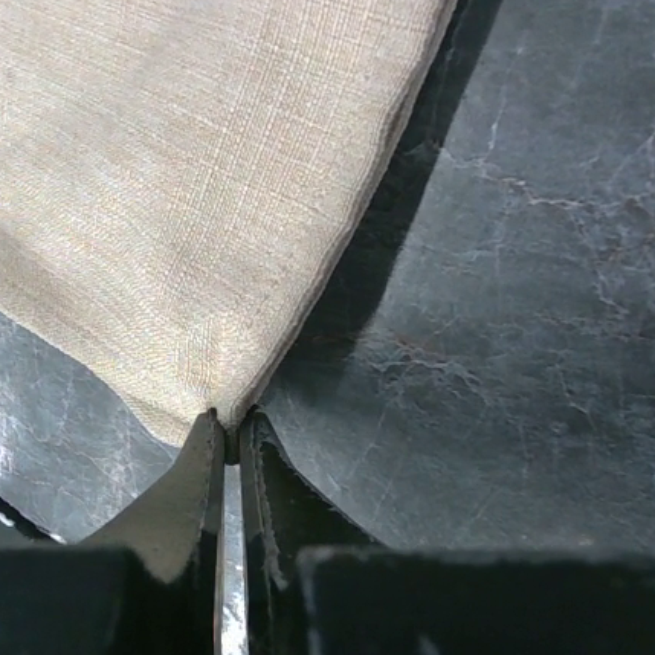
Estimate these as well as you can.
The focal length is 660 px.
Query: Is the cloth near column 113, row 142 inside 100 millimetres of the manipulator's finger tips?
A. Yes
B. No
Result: A.
